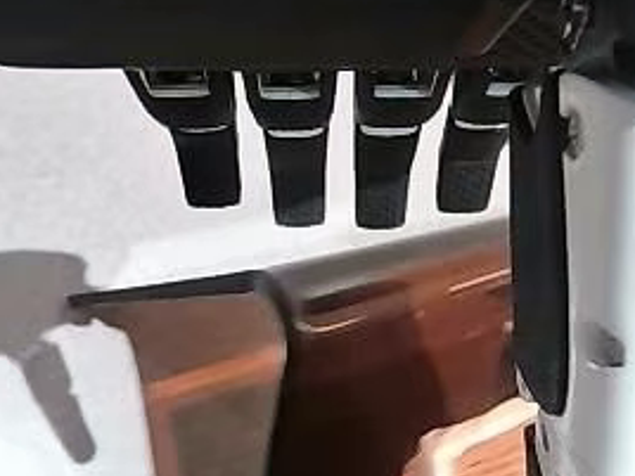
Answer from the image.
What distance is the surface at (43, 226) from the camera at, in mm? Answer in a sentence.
The surface at (43, 226) sits about 681 mm away.
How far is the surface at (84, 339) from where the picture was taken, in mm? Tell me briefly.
Looks like 692 mm.
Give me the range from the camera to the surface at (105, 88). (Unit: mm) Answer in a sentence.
I'd say 709 mm.
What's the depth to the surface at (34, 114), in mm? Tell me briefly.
Depth: 681 mm.
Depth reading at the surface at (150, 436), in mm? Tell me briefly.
About 706 mm from the camera.
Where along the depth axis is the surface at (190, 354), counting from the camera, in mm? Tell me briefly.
About 716 mm.
